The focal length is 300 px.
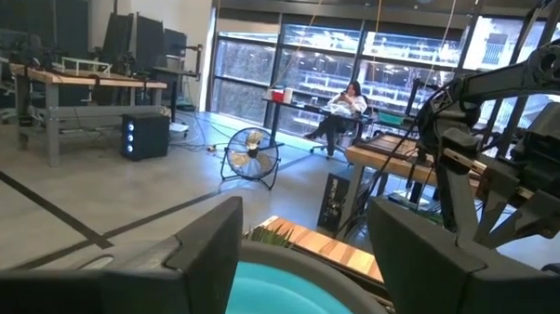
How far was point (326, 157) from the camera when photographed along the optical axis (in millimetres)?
4554

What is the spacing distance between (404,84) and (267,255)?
14.248 feet

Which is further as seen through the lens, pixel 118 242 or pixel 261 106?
pixel 261 106

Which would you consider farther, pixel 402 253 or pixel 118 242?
pixel 118 242

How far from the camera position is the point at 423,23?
3.85 metres

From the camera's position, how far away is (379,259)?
9.5 centimetres

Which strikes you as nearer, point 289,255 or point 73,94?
point 289,255

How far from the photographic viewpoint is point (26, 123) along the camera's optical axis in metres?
3.00

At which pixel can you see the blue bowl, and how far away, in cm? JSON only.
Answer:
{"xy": [290, 289], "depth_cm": 23.9}

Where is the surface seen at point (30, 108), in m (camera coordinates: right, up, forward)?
(-2.435, 0.476, 2.928)

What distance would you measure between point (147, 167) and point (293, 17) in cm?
327.5

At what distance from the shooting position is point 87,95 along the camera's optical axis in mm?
2997

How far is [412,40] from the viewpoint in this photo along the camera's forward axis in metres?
3.98

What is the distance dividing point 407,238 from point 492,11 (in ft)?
15.11

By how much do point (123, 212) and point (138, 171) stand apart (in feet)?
2.72

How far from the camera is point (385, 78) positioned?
420.1cm

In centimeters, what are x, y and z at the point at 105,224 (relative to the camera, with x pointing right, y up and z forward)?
(-118.9, -46.0, 205.0)

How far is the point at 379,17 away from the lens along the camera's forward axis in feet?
13.47
